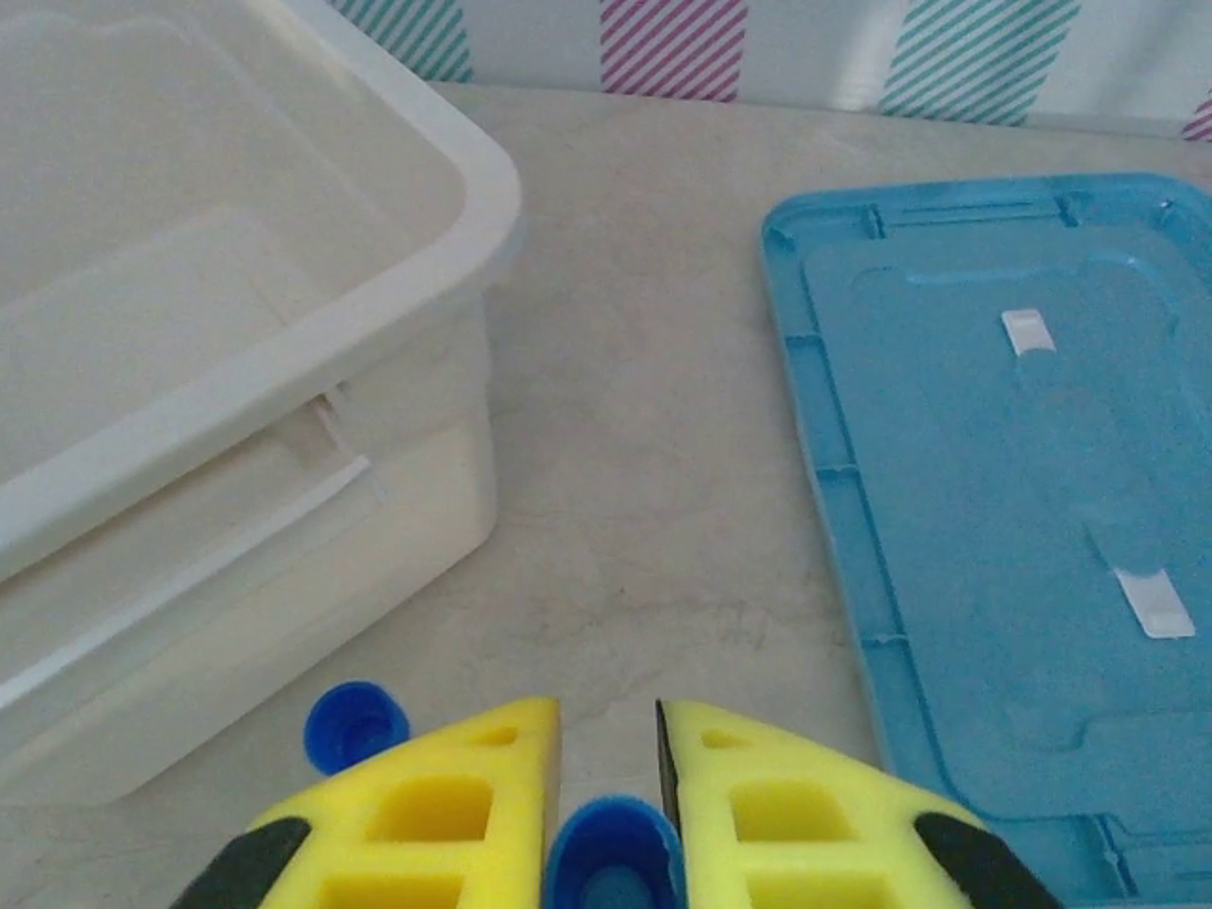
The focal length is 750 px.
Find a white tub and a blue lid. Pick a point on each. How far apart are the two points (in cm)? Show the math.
White tub: pixel (258, 231), depth ~ 41.2 cm
Blue lid: pixel (355, 720), depth ~ 12.1 cm
Difference in the image plane ~ 22.5 cm
Depth difference = 41.2 - 12.1 = 29.1 cm
Distance = sqrt(difference in the image plane**2 + depth difference**2) = sqrt(22.5**2 + 29.1**2) = 36.8 cm
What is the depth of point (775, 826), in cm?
7.1
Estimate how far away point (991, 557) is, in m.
0.299
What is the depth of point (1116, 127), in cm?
44.5
